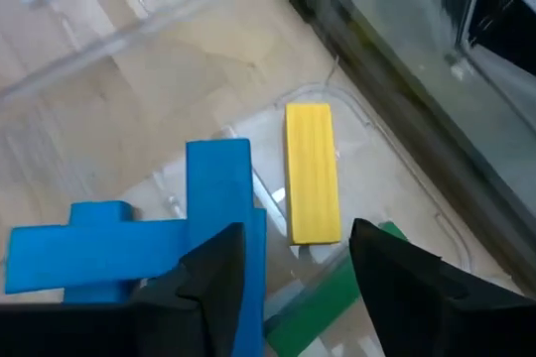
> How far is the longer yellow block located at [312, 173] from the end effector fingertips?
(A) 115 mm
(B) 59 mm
(B)
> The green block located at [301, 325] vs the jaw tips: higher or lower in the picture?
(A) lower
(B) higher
(A)
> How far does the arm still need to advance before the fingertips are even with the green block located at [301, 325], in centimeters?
0.9 cm.
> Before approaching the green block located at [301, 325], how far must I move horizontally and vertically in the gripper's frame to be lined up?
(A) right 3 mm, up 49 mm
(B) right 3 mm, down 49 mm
(B)
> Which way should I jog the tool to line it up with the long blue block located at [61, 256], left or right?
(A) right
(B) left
(B)
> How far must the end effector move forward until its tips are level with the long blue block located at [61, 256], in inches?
0.5 in.
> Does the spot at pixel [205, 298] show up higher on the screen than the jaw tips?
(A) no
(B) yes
(A)
